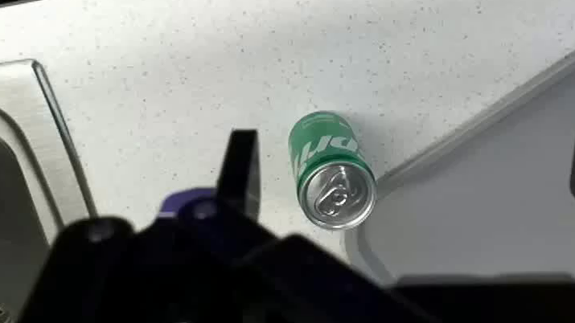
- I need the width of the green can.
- About 5.3 cm, judging by the image.
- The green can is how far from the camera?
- 41.9 cm from the camera.
